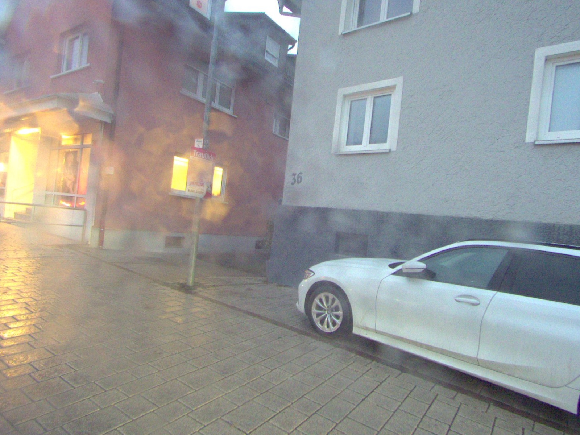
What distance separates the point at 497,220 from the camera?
16.8 ft

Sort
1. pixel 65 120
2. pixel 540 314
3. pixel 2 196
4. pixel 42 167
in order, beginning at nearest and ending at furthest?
pixel 540 314
pixel 65 120
pixel 42 167
pixel 2 196

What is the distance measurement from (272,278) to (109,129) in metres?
6.11

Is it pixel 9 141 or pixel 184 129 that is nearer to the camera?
pixel 184 129

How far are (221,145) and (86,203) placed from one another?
4.98m

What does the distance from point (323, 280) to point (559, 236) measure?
3155 millimetres

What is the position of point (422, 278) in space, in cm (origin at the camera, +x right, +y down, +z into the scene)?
(136, 60, 361)

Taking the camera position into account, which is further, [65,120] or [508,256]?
[65,120]

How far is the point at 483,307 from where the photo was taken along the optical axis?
320 centimetres

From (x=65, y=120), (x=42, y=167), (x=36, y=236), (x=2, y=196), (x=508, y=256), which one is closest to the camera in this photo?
(x=508, y=256)

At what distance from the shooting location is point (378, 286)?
3933mm

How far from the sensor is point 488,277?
329 cm

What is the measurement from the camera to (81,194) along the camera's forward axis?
401 inches

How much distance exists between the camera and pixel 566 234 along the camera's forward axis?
14.9 feet

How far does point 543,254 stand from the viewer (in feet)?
10.3

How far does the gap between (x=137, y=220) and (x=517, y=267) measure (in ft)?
33.0

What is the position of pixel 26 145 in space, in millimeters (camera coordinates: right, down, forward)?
(-9387, -2455, 13070)

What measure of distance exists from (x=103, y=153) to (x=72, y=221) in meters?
2.12

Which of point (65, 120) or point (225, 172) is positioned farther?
point (225, 172)

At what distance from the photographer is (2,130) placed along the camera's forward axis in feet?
39.3

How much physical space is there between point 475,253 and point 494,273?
279mm

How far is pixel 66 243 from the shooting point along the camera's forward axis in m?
9.79

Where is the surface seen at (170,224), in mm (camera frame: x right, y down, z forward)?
(-3866, 214, 11686)
